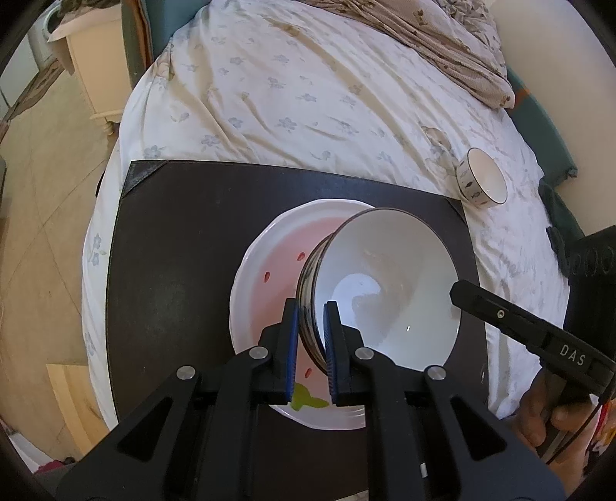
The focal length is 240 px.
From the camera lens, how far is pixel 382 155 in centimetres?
31.7

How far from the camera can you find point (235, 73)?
27.8 centimetres

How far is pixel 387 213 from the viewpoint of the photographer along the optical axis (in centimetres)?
13.9

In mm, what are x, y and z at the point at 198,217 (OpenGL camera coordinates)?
(-106, 29, -208)

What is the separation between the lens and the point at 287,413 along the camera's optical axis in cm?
13.9

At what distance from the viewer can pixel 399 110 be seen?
37.1 cm

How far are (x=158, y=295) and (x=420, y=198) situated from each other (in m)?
0.347

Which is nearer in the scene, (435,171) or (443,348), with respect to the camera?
(443,348)

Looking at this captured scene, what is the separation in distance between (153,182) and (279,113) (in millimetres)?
186

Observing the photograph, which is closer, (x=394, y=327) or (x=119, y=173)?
(x=394, y=327)

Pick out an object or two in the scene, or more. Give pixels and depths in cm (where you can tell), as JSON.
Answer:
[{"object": "big white bowl", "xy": [385, 278], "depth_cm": 15.5}, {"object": "bedside cabinet", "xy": [92, 77]}, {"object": "dark mat", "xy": [173, 251], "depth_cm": 19.2}, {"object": "small patterned bowl", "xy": [483, 179], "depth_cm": 37.1}, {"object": "pink plate", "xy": [270, 270], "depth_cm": 18.3}, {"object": "flowered bedsheet", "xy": [289, 77], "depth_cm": 31.3}]

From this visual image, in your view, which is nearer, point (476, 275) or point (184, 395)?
point (184, 395)

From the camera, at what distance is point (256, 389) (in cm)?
6.4

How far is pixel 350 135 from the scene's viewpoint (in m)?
0.310

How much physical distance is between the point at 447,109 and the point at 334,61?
0.300 m

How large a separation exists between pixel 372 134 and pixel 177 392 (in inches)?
14.80

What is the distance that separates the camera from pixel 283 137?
270 millimetres

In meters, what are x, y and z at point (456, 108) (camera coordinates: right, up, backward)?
(0.397, 0.375, -0.467)
